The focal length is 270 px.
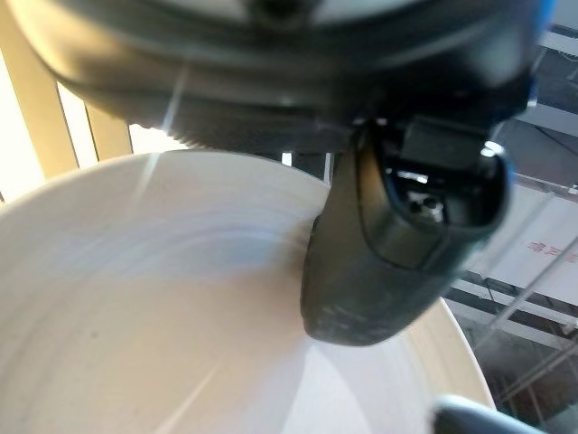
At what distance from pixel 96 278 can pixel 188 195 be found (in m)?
0.034

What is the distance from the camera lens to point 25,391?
65 mm

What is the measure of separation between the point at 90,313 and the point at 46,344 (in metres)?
0.011

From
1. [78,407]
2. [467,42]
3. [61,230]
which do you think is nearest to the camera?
[467,42]

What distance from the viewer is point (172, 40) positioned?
0.141 feet

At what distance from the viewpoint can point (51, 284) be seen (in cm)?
6.4

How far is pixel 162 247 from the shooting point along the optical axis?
0.330ft

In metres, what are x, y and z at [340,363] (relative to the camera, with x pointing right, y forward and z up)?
(0.014, 0.101, -0.050)

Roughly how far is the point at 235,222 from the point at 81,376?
0.087m

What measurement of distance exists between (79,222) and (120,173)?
0.77 inches

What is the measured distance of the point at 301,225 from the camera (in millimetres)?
90

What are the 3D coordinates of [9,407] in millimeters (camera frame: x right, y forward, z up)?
(-69, 63, -42)

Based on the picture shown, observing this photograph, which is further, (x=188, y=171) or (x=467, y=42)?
(x=188, y=171)

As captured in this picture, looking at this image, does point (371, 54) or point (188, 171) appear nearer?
point (371, 54)

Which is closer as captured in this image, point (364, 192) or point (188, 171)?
point (364, 192)

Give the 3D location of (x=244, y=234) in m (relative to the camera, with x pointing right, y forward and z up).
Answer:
(-0.019, 0.089, -0.002)

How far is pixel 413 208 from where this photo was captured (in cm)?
4.1

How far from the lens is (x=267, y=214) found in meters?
0.087

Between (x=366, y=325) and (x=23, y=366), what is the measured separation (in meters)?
0.080

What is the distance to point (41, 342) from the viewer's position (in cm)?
6.5

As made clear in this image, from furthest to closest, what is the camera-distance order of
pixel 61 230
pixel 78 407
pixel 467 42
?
pixel 78 407 → pixel 61 230 → pixel 467 42

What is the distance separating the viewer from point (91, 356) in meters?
0.108
